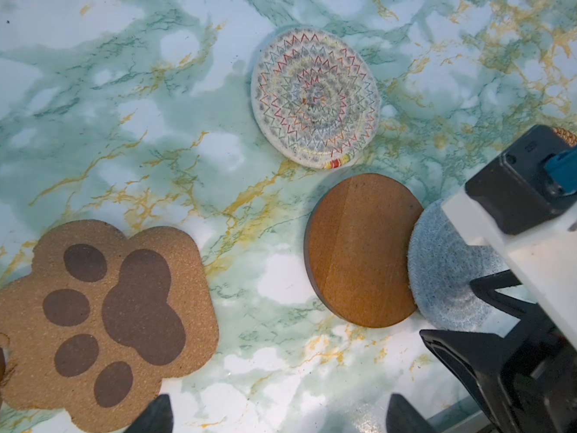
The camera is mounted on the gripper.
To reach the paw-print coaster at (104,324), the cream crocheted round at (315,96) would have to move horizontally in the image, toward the left.
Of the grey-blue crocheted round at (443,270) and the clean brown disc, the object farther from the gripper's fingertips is the grey-blue crocheted round.
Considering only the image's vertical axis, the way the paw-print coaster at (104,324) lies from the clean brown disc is down.
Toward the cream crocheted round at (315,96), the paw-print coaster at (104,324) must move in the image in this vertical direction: up.
